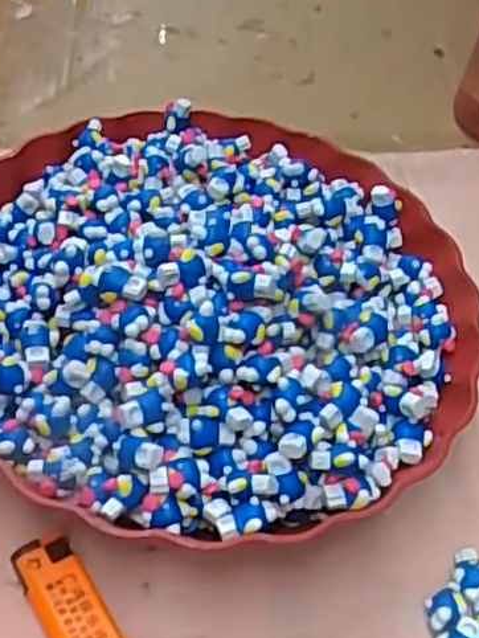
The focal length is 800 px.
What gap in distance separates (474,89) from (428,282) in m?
0.198

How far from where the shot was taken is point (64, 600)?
11.47 inches

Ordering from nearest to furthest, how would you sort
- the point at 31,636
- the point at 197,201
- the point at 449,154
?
the point at 31,636 → the point at 197,201 → the point at 449,154

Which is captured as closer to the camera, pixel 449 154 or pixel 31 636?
pixel 31 636

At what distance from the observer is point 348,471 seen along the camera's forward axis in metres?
0.302

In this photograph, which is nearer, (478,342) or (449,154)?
(478,342)

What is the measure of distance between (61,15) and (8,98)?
0.362 ft

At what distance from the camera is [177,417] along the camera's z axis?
1.018ft

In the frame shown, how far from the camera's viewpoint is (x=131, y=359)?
0.315m

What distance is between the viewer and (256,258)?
0.326 metres

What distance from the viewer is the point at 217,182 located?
0.386m

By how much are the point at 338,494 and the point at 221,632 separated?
0.230 ft

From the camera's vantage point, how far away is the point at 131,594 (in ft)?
1.016

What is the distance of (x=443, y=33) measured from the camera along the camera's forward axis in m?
0.618

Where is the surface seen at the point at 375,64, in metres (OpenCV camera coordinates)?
(0.097, -0.183, 0.580)

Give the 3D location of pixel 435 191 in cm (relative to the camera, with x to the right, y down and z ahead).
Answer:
(12.1, -7.9, 49.9)

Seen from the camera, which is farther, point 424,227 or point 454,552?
point 424,227

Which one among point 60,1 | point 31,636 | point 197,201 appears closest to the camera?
point 31,636

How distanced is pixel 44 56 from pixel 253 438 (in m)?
0.348

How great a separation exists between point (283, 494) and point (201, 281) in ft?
0.292

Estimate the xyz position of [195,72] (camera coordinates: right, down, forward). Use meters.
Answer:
(-0.031, -0.174, 0.564)

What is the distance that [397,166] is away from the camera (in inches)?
19.99

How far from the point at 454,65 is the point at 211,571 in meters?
0.457
